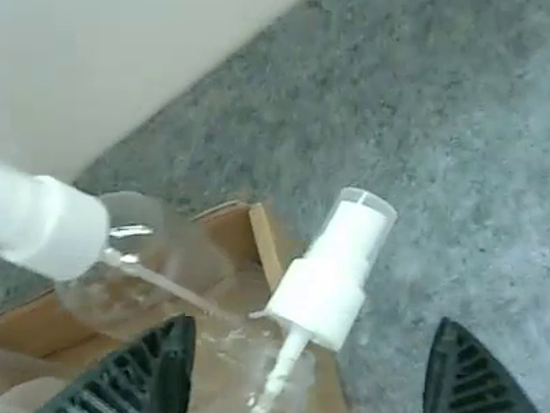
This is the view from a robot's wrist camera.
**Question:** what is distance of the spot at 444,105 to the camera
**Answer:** 24.8 cm

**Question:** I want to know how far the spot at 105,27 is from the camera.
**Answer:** 27.1 cm

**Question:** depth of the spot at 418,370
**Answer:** 21.2 cm

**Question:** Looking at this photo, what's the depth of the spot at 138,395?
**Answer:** 10.0 cm

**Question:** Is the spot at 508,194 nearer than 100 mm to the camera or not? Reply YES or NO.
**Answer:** NO

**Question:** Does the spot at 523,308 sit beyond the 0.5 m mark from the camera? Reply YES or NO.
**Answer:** NO

